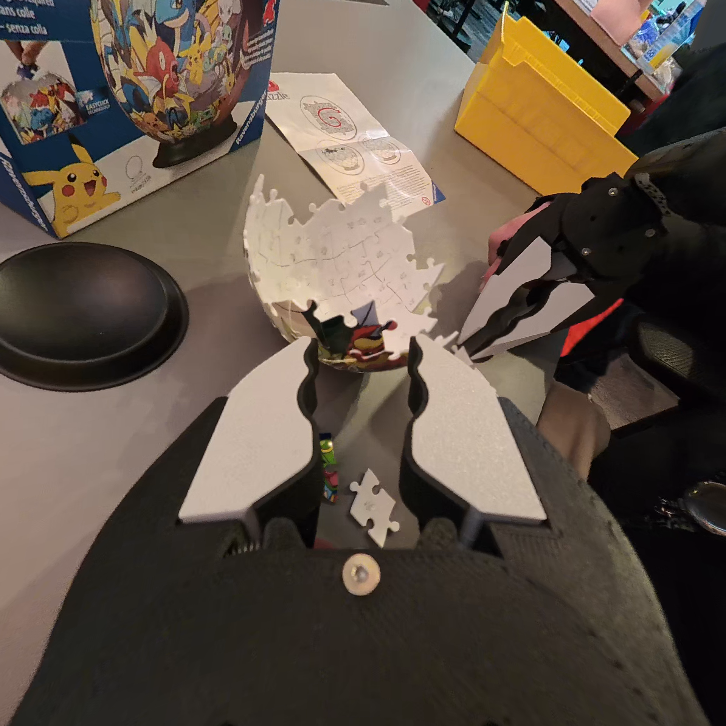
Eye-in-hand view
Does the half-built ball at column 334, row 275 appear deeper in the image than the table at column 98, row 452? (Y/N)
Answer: Y
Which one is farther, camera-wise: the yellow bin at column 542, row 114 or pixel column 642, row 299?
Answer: The yellow bin at column 542, row 114, I'd say.
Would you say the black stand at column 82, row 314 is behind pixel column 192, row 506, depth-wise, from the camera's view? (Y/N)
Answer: Y
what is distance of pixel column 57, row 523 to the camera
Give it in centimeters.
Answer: The camera is 13.1 centimeters from pixel column 57, row 523.
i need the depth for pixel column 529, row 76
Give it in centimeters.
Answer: Close to 37.3 centimeters.
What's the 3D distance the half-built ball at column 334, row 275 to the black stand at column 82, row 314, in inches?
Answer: Looks like 5.5 inches.
